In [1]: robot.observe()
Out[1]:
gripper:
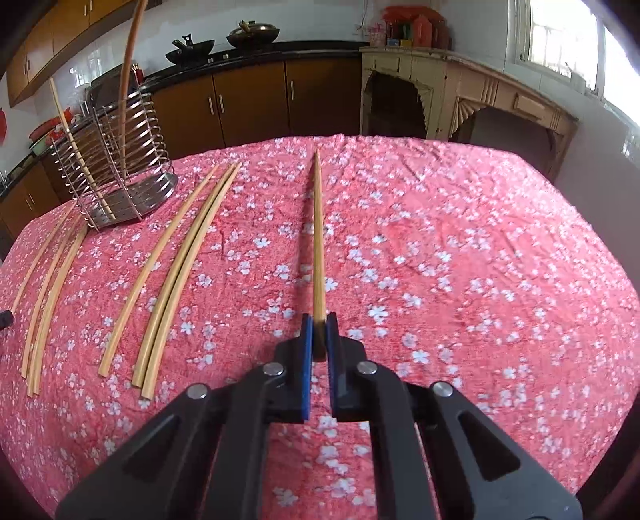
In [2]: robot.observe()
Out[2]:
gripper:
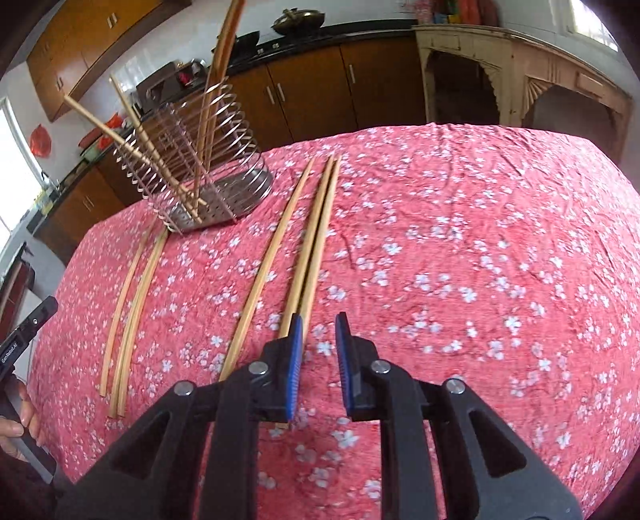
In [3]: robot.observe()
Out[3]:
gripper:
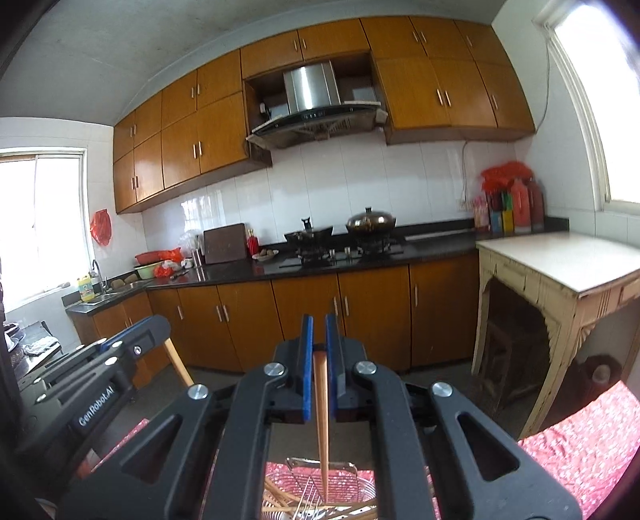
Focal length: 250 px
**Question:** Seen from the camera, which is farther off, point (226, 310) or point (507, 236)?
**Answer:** Point (226, 310).

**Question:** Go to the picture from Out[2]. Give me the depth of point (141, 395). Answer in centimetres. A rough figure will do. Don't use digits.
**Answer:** Fourteen centimetres.

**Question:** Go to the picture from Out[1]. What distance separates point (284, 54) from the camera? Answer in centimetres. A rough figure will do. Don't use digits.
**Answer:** Eighty-nine centimetres.

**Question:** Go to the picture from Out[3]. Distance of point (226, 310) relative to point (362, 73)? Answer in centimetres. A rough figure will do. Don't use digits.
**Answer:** One hundred ninety-six centimetres.

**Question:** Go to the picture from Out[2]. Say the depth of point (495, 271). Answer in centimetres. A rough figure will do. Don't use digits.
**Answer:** Fourteen centimetres.

